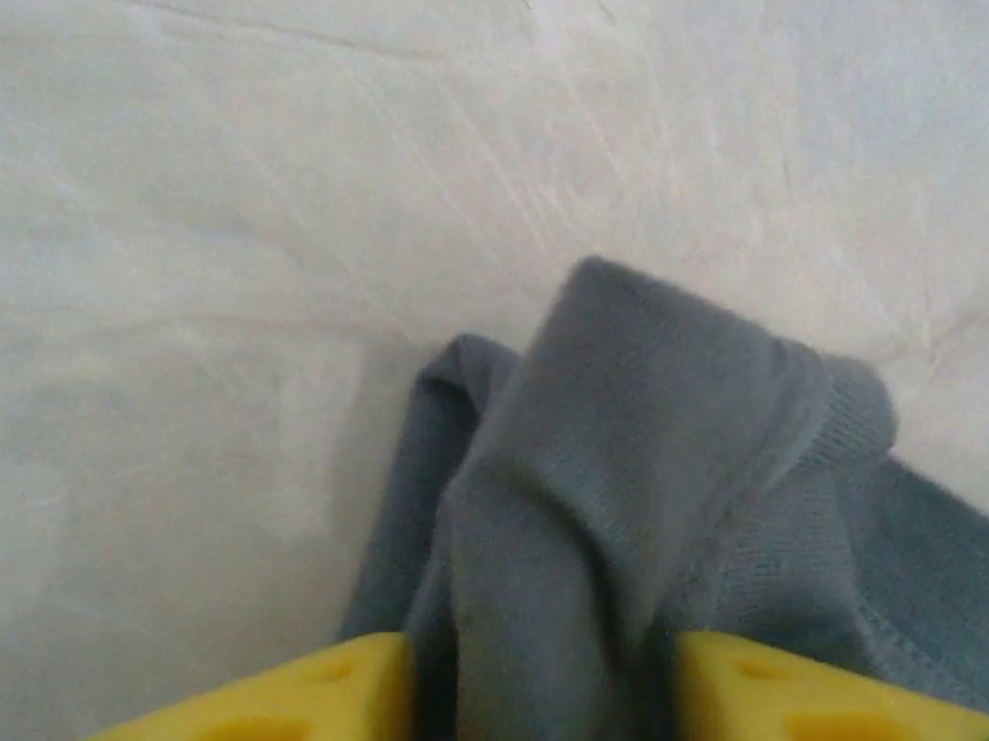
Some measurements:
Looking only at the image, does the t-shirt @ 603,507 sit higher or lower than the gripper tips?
higher

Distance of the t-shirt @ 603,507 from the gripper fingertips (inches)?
0.9

